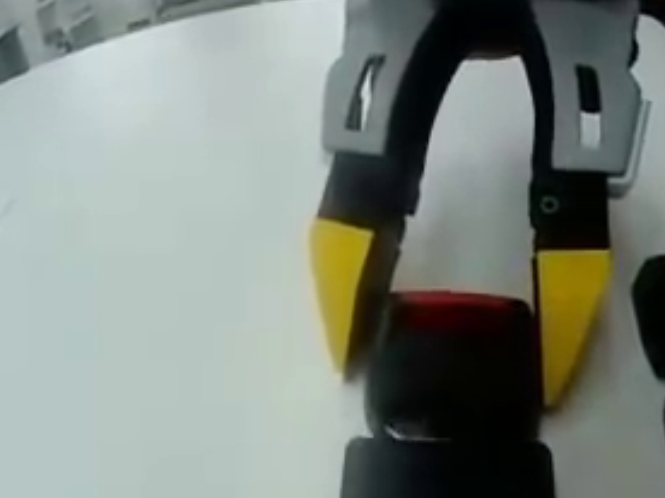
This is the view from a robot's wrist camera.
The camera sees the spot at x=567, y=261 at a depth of 5.2 in.
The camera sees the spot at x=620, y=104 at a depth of 5.1 in.
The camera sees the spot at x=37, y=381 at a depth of 7.6 in.
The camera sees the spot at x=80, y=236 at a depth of 10.5 in.
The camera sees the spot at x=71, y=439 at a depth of 6.6 in.
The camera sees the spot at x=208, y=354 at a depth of 7.4 in.
